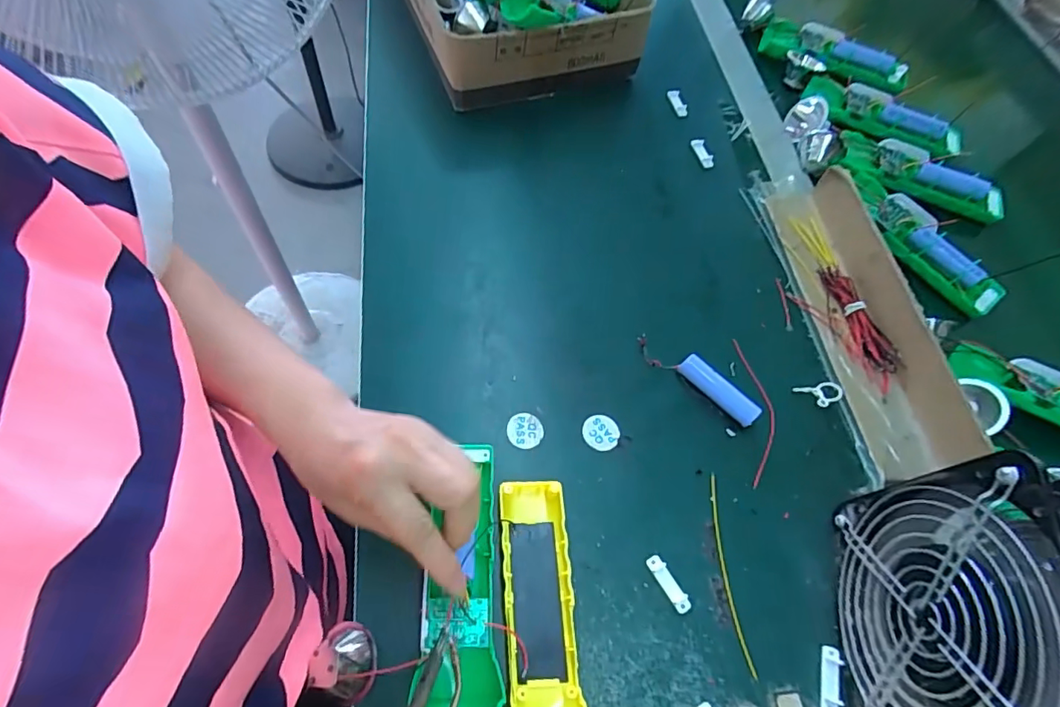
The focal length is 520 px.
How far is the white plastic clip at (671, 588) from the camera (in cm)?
34.4
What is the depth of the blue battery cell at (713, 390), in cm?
40.0
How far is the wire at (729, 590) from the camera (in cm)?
35.1
